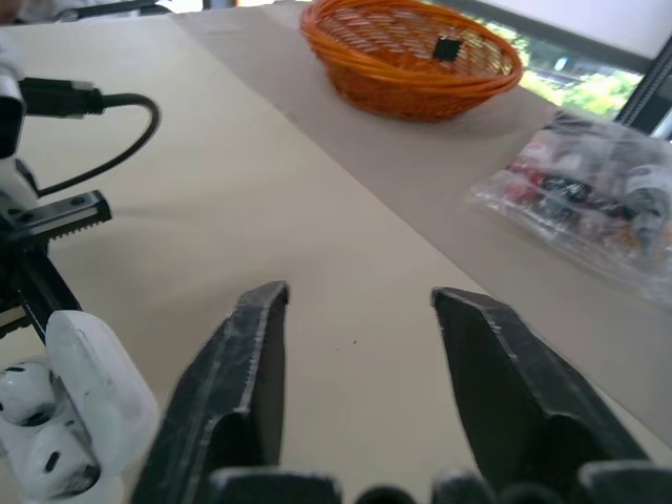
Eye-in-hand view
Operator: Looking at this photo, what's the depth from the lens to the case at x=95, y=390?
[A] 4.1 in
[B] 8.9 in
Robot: A
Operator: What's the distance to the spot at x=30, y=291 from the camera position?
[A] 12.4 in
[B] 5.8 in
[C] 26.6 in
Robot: B
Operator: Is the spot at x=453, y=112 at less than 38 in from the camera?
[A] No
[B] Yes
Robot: B
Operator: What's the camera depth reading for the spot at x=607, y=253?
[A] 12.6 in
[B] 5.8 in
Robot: A
